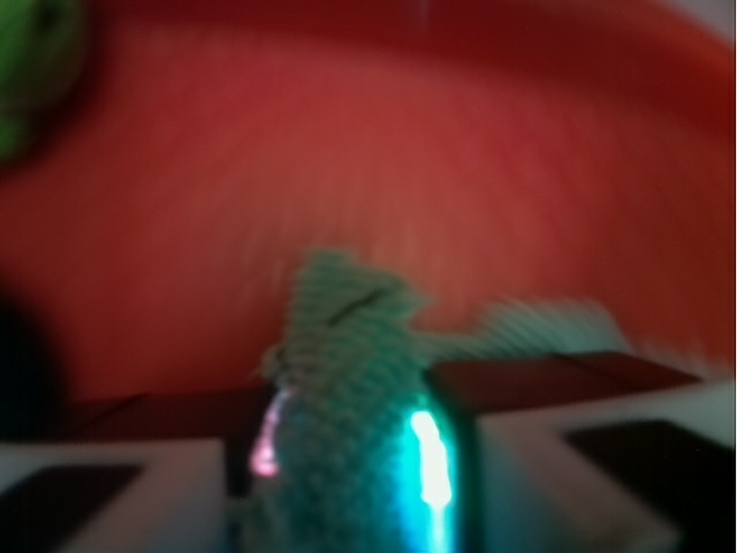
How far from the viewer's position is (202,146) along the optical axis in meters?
0.093

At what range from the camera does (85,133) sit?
0.089 metres

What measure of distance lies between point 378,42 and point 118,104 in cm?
6.8

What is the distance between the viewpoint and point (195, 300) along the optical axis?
9.1cm

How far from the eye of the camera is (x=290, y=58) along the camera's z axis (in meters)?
0.096

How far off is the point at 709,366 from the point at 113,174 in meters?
0.176

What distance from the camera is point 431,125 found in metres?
0.099

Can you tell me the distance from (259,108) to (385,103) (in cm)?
3.2

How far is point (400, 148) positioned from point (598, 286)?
66 millimetres

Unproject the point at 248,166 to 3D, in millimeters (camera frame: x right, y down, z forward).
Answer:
(-25, -29, 94)

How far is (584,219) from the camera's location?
0.334ft

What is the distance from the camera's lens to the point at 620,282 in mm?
102

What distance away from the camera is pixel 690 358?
103 mm

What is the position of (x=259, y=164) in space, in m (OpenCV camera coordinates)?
(-0.023, -0.029, 0.094)

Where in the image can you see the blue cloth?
(357, 381)
